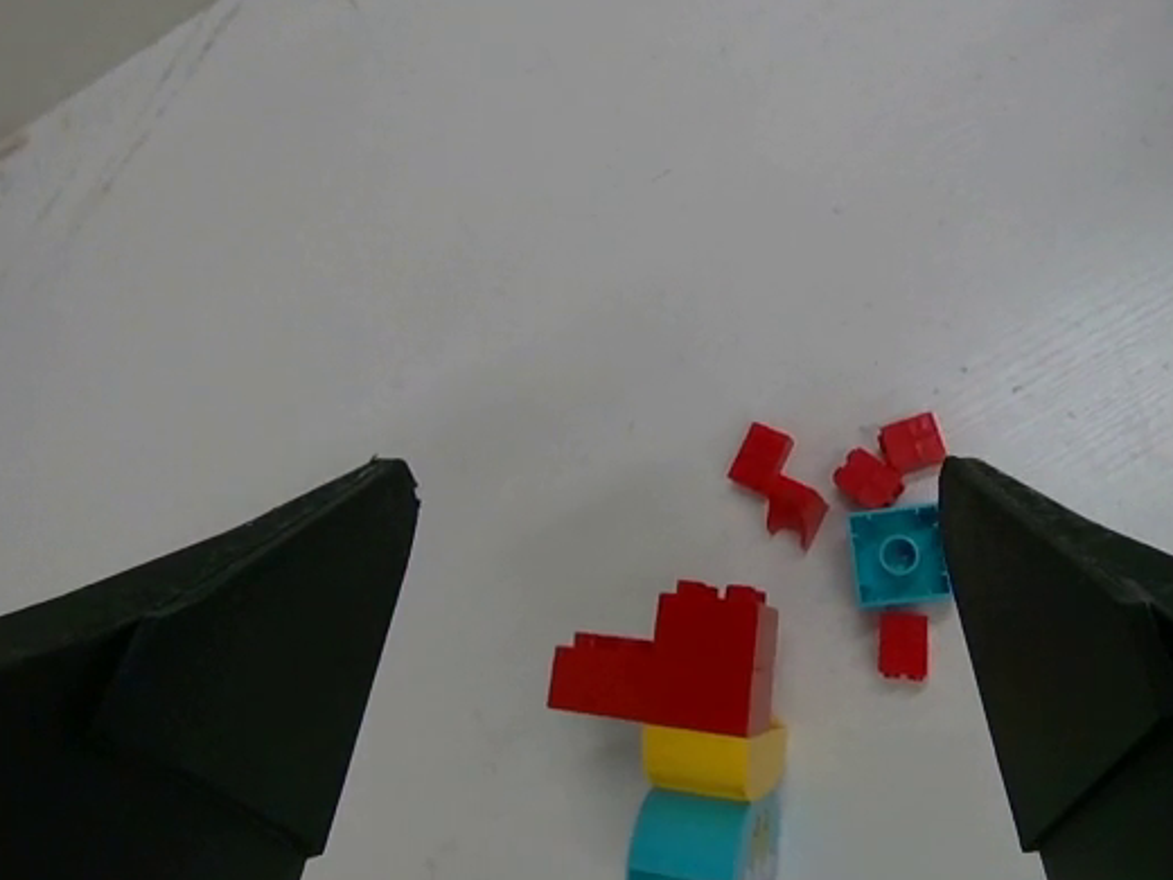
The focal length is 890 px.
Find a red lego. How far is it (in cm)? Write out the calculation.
Position in the image: (865, 479)
Endpoints: (845, 463), (893, 501)
Size in the image = √((893 − 845)² + (501 − 463)²) = 61 px
True size ≈ 2.1 cm
Depth = focal length × true size ÷ size in the image = 890 × 2.1 ÷ 61 = 30.6 cm
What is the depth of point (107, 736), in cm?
7.6
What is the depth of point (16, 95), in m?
0.508
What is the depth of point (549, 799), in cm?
31.9
